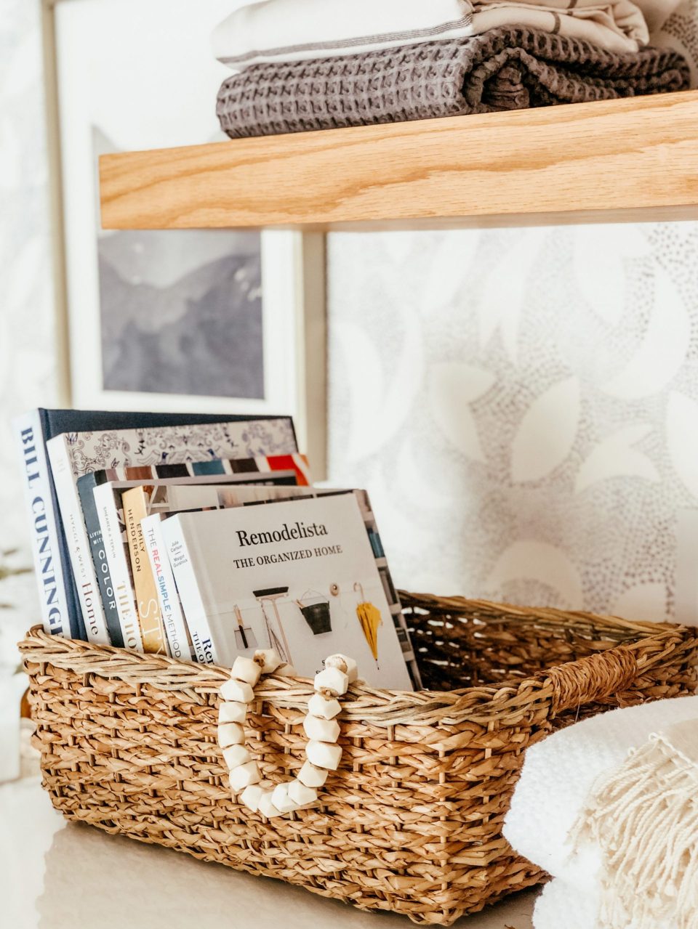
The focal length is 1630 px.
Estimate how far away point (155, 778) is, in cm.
145.1
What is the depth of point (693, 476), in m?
1.629
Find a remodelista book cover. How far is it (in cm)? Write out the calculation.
Position in the image: (286, 586)
Edges: (163, 536), (396, 631)
Size in the image = sqrt((396 - 163)^2 + (631 - 536)^2) = 252 px
Actual size: about 22.9 cm
Depth = focal length * actual size / size in the image = 1630 * 22.9 / 252 = 148.1 cm
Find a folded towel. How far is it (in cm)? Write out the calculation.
Position in the image: (440, 83)
Edges: (217, 106), (685, 62)
Size in the image = sqrt((685 - 217)^2 + (106 - 62)^2) = 470 px
Actual size: about 41.4 cm
Depth = focal length * actual size / size in the image = 1630 * 41.4 / 470 = 143.6 cm
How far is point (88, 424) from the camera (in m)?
1.592
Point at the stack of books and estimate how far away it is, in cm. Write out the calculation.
Position in the image: (206, 543)
Edges: (24, 473), (403, 619)
Size in the image = sqrt((403 - 24)^2 + (619 - 473)^2) = 406 px
Actual size: about 37.8 cm
Depth = focal length * actual size / size in the image = 1630 * 37.8 / 406 = 151.8 cm
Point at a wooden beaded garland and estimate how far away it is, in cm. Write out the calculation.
Position in the image: (311, 725)
Edges: (263, 815), (293, 668)
Size in the image = sqrt((293 - 263)^2 + (815 - 668)^2) = 150 px
Actual size: about 12.2 cm
Depth = focal length * actual size / size in the image = 1630 * 12.2 / 150 = 132.6 cm
